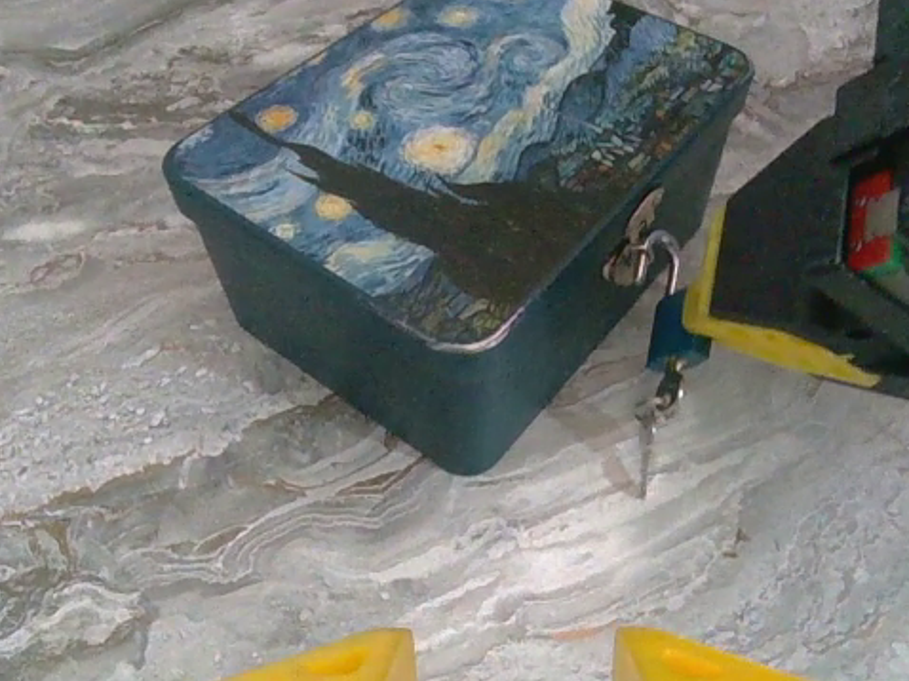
Measured in the wrist cam image, the starry-night box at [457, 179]'s vertical distance from the end effector's aim line is 3.1 centimetres up.
The left-right offset of the key with respect to the end effector is 4.9 centimetres to the right.
Right now, the padlock is 17.0 centimetres from the gripper tips.
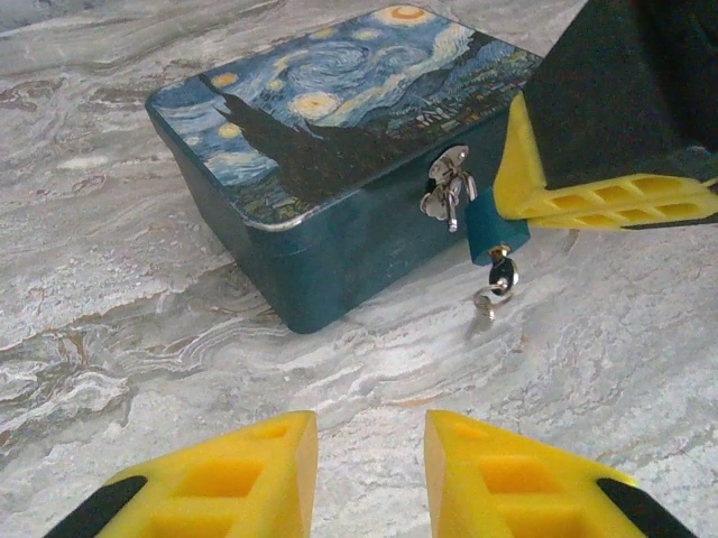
Measured in the wrist cam image, the padlock at [493, 230]'s vertical distance from the end effector's aim line is 1.6 centimetres up.
The left-right offset of the hasp at [449, 177] with respect to the end effector is 3.3 centimetres to the right.
Right now, the painted box at [337, 146] is 12.5 centimetres from the gripper tips.
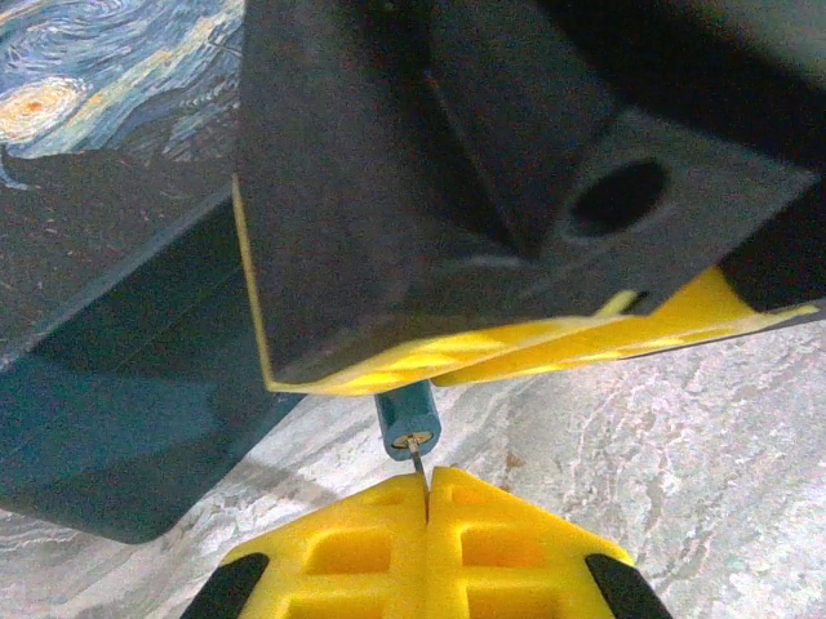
Measured in the wrist cam image, the padlock at [409, 418]'s vertical distance from the end effector's aim line is 1.0 centimetres up.
The left-right offset of the padlock at [409, 418] with respect to the end effector is 0.3 centimetres to the left.
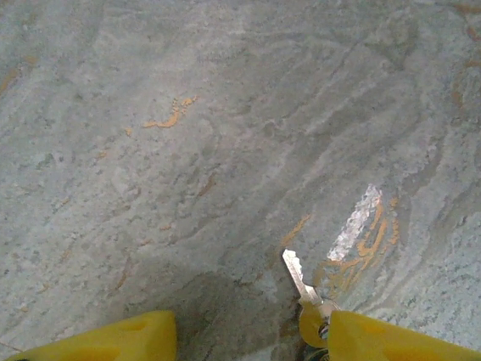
Measured in the wrist cam image, the small silver yellow-capped key at [294, 273]'s vertical distance from the end effector's aim line is 1.2 centimetres up.
The left-right offset of the small silver yellow-capped key at [294, 273] with respect to the end effector is 1.2 centimetres to the right.
